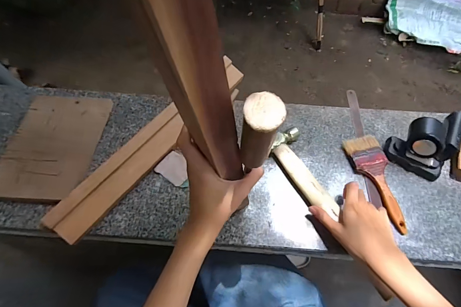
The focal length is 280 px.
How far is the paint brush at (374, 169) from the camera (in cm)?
52.7
